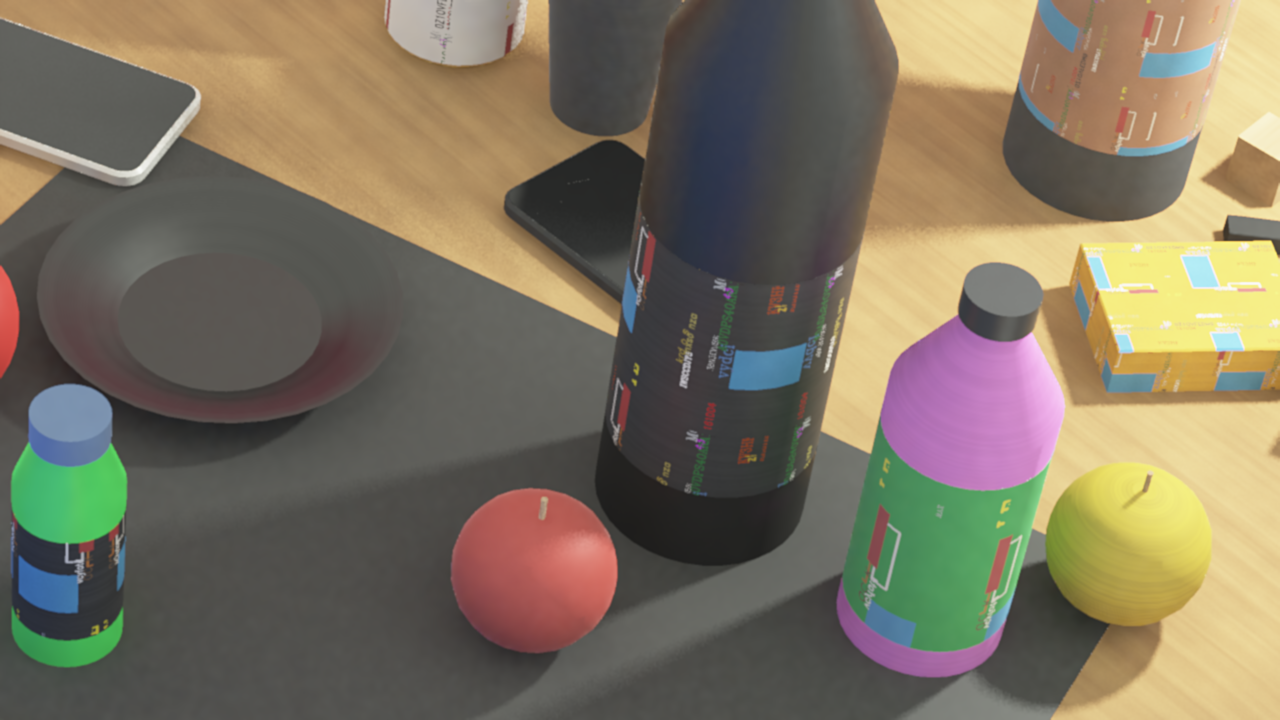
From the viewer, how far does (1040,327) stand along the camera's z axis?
156.6cm

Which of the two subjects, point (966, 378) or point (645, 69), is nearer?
point (966, 378)

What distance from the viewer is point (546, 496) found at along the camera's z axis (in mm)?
1370

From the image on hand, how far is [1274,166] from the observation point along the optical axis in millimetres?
1635

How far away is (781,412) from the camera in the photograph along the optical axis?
54.37 inches

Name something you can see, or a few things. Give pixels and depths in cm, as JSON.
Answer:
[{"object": "plate", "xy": [220, 299], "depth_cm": 150.8}]

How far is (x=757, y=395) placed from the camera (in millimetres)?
1369

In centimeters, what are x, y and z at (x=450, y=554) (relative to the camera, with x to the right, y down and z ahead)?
(-7.6, 7.8, 142.1)

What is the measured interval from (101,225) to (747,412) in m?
0.317

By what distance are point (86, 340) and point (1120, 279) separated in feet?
1.485

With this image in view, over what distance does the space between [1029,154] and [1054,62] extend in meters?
0.055

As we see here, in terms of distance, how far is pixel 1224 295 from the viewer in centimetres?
155.7

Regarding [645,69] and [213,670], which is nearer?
[213,670]

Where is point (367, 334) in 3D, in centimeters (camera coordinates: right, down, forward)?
(-11.5, -1.1, 148.8)

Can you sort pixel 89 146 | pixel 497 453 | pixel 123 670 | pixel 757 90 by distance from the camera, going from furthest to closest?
pixel 89 146 > pixel 497 453 > pixel 123 670 > pixel 757 90

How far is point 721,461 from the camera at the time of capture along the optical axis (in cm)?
139.2

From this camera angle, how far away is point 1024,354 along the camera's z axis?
4.318ft

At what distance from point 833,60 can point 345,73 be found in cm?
41.9
